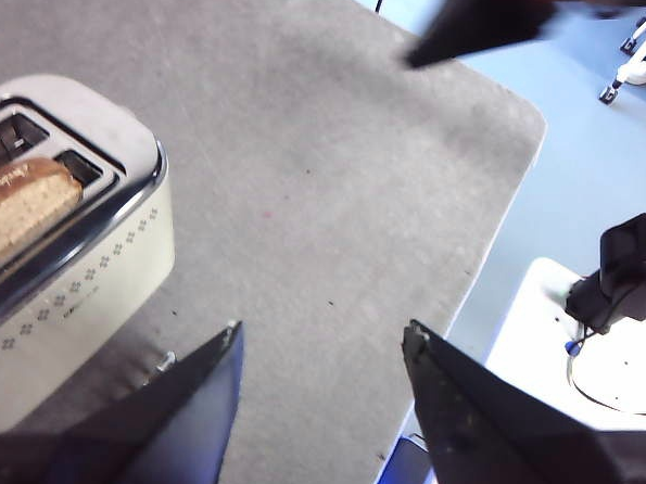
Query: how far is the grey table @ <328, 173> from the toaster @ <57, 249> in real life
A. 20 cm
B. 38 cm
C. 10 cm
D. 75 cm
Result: B. 38 cm
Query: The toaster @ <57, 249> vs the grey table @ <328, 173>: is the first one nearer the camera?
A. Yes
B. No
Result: A. Yes
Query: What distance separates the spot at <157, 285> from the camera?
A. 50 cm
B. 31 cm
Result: A. 50 cm
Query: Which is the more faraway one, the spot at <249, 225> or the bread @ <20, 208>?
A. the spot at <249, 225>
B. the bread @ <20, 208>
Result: A. the spot at <249, 225>
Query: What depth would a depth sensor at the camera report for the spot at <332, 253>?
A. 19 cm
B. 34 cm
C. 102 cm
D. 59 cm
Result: D. 59 cm
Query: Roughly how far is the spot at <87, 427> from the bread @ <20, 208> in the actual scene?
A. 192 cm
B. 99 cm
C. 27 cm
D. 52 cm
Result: C. 27 cm
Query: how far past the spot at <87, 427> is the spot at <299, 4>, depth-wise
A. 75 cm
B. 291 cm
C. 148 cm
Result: A. 75 cm
